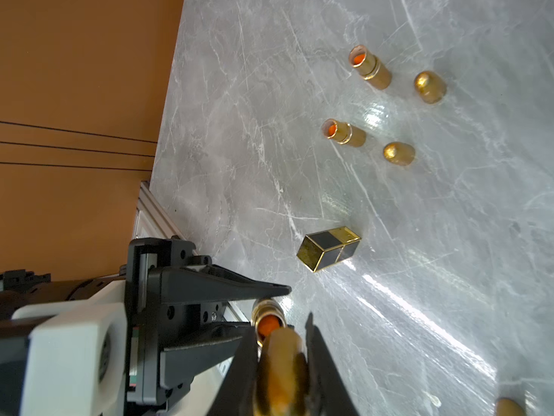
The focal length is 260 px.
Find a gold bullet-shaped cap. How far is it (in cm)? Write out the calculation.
Location: (431, 86)
Endpoints: (419, 93), (441, 78)
Size in pixels = √((441 - 419)² + (93 - 78)²) = 27 px
Real size ≈ 2.0 cm
Depth = focal length · real size / size in pixels = 260 · 2.0 / 27 = 19.3 cm
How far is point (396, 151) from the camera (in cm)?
21.1
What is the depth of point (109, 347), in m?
0.103
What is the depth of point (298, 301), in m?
0.326
